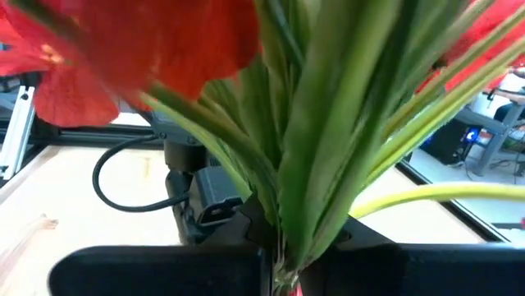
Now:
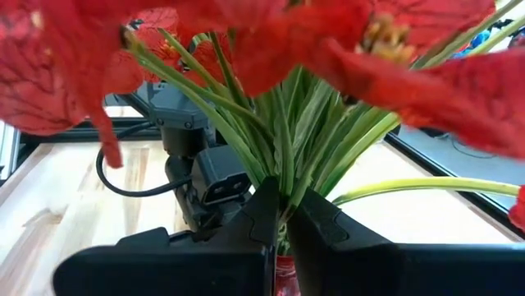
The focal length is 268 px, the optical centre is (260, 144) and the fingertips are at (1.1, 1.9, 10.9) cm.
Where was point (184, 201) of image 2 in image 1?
[180, 219]
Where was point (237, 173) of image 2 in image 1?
[235, 196]
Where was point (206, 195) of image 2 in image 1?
[202, 216]
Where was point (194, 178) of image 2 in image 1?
[192, 196]
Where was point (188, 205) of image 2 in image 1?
[183, 224]
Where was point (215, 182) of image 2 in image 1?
[212, 204]
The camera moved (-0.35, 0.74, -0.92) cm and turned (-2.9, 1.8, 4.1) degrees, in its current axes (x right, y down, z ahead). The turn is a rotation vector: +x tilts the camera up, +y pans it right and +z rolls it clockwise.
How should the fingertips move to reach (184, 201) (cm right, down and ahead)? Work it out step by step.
In image 1: (180, 219)
Lens distortion: small
With the camera's turn undone = (180, 219) rotated by (2.9, -1.8, -4.1) degrees = (177, 211)
Disparity in y = 211 - 201 = 10 px
Pixels from centre = 211 - 144 = 67 px
Depth = (focal length × move down - pixels from centre × move ahead) / disparity = (268 × 0.74 - 67 × (-0.92)) / 10 = (198.32 - (-61.64)) / 10 = 259.96 / 10 = 26.0 cm
Right of the camera = (x - centre x) × depth / focal length = (184 - 260) × 26.0 / 268 = -7.4 cm
Down from the camera = (y - centre y) × depth / focal length = (201 - 144) × 26.0 / 268 = 5.5 cm
Offset = (right, down, depth) - fingertips = (-7.4, 5.5, 26.0) - (1.1, 1.9, 10.9) = (-8.5, 3.6, 15.1) cm
Would the fingertips close on that exact spot? no
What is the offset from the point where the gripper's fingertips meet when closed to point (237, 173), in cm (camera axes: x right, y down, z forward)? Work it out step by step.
In image 1: (235, 196)
Lens distortion: small
With the camera's turn undone = (235, 196) rotated by (2.9, -1.8, -4.1) degrees = (230, 184)
Disparity in y = 184 - 173 = 11 px
Pixels from centre = 184 - 144 = 40 px
Depth = (focal length × move down - pixels from centre × move ahead) / disparity = (268 × 0.74 - 40 × (-0.92)) / 11 = (198.32 - (-36.8)) / 11 = 235.12 / 11 = 21.4 cm
Right of the camera = (x - centre x) × depth / focal length = (237 - 260) × 21.4 / 268 = -1.8 cm
Down from the camera = (y - centre y) × depth / focal length = (173 - 144) × 21.4 / 268 = 2.3 cm
Offset = (right, down, depth) - fingertips = (-1.8, 2.3, 21.4) - (1.1, 1.9, 10.9) = (-2.9, 0.4, 10.5) cm
Would the fingertips close on that exact spot? no
